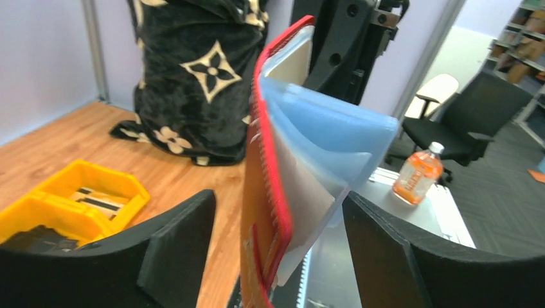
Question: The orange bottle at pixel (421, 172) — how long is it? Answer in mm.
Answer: 200

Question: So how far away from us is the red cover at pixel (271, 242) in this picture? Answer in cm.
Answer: 9.8

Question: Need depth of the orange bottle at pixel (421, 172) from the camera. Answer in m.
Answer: 0.803

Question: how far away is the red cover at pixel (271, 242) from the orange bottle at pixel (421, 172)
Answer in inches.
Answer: 32.3

